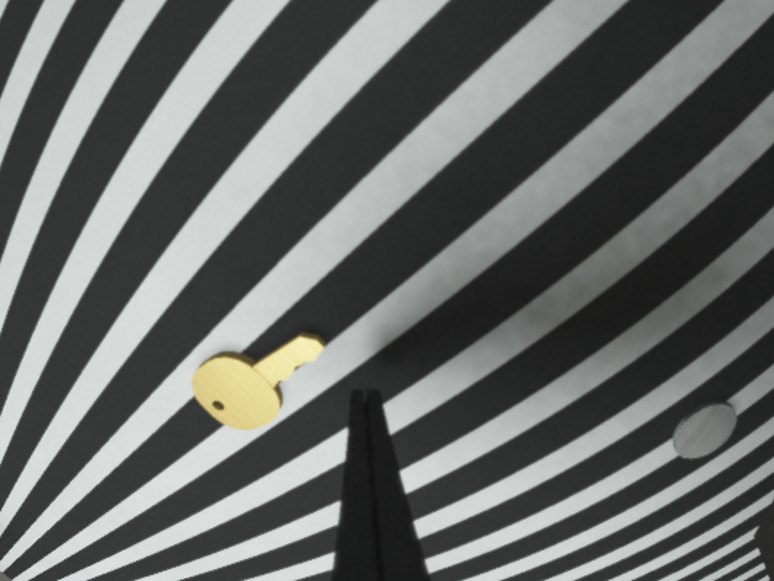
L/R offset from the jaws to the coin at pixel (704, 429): right by 104 mm
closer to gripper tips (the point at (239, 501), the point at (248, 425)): the point at (248, 425)
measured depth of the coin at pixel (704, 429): 105 mm
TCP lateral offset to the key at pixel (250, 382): left by 30 mm
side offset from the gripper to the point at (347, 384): left by 3 mm
